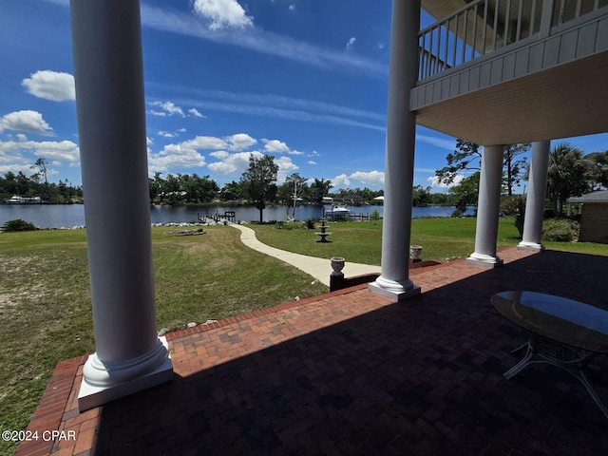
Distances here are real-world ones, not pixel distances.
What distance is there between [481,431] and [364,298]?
2.75 m

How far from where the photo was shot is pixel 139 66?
7.50 ft

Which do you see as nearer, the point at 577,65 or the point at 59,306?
the point at 577,65

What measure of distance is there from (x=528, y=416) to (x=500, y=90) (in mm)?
3738

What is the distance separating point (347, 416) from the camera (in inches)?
88.2

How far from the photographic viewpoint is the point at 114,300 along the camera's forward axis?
2363mm

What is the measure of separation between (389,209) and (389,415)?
3.16 meters

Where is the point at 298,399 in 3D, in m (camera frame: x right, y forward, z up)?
(-0.05, 2.43, -1.53)

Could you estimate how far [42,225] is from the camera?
31.3 meters

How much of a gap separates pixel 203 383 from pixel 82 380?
1.13 metres

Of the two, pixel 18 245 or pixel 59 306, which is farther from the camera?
pixel 18 245

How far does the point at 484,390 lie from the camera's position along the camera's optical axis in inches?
99.9

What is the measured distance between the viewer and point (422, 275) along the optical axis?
6383mm

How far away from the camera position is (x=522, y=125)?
527 cm

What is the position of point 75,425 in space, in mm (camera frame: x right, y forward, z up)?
(-1806, 2154, -1558)

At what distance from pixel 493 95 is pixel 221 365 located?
491 cm

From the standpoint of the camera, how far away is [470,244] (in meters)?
13.1

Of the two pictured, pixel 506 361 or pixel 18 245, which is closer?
pixel 506 361

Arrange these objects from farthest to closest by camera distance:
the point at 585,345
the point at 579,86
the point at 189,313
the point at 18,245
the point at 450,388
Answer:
the point at 18,245 → the point at 189,313 → the point at 579,86 → the point at 450,388 → the point at 585,345

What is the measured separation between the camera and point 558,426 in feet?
7.00

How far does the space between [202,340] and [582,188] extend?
29964 mm

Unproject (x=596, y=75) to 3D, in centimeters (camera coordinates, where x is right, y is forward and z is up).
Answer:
(332, 309, 173)

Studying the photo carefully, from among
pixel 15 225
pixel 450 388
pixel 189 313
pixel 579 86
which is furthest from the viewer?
pixel 15 225
